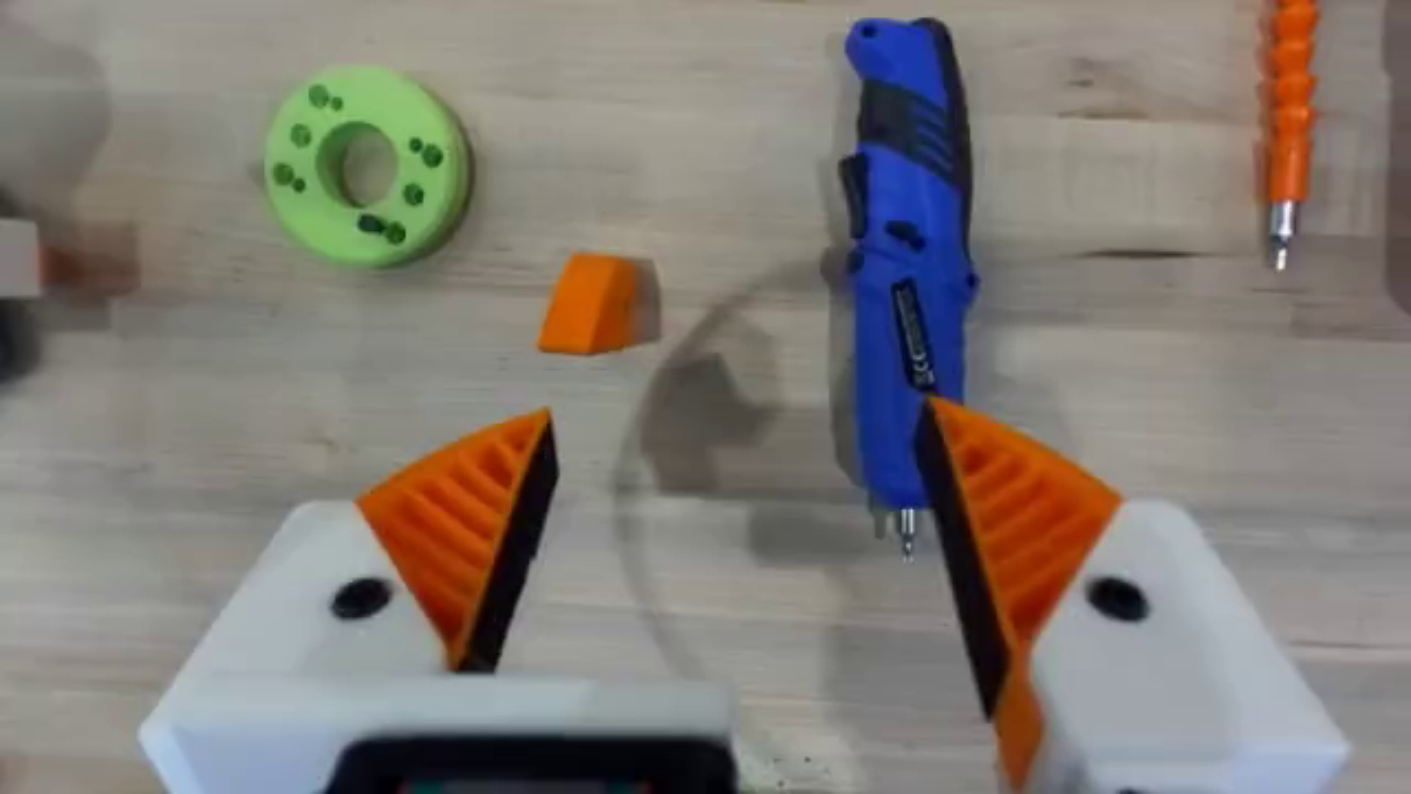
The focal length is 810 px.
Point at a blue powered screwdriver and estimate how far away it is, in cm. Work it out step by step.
Pixel: (909, 177)
Endpoints: (853, 290), (977, 283)
Size in the image = sqrt((977 - 853)^2 + (290 - 283)^2) = 124 px
True size: about 5.1 cm
Depth = focal length * true size / size in the image = 810 * 5.1 / 124 = 33.3 cm
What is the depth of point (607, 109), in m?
0.369
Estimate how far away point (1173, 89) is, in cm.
35.3
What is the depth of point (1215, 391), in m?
0.361
